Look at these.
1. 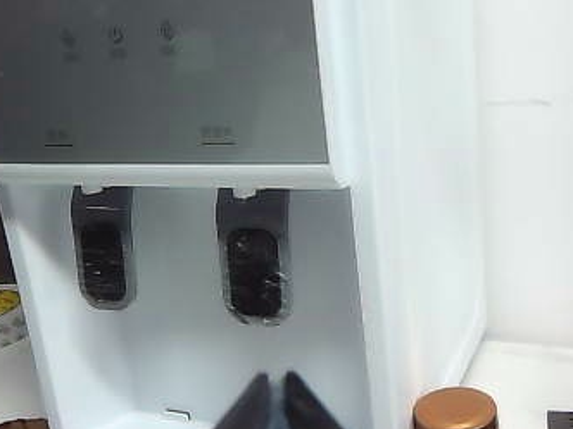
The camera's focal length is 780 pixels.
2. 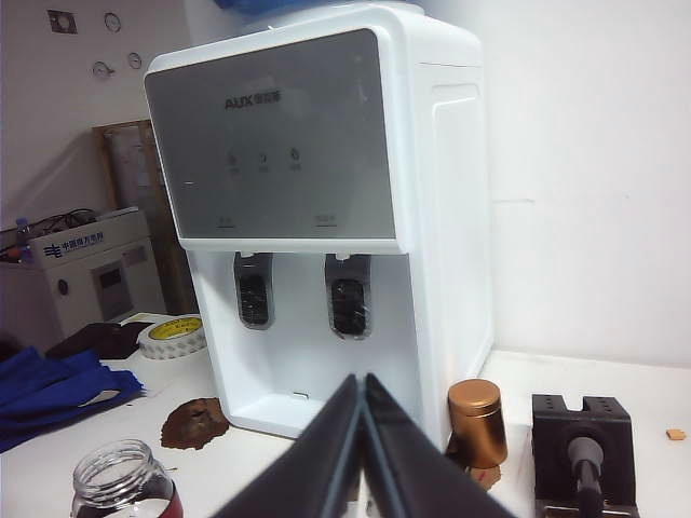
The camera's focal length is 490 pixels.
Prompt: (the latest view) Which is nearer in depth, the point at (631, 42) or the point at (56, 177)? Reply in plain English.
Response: Checking the point at (631, 42) against the point at (56, 177), the one with less depth is the point at (631, 42).

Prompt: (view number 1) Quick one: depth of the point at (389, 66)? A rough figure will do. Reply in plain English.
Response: The photo places the point at (389, 66) at a depth of 397 mm.

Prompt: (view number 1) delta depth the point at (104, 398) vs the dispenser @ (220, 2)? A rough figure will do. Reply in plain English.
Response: The distance from the camera to the point at (104, 398) minus the distance to the dispenser @ (220, 2) comes out to 182 mm.

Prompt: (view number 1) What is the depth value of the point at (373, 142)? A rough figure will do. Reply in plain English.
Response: Seen from the camera, the point at (373, 142) lies at a depth of 383 mm.

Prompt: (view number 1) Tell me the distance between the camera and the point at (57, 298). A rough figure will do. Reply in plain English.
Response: From the lens, the point at (57, 298) is about 507 mm away.

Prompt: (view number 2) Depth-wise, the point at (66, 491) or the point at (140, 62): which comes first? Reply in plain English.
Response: When the point at (66, 491) and the point at (140, 62) are compared by distance to the camera, the closer is the point at (66, 491).

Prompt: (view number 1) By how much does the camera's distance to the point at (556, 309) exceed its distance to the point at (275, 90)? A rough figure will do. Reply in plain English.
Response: The camera's distance to the point at (556, 309) is greater than its distance to the point at (275, 90) by 262 mm.

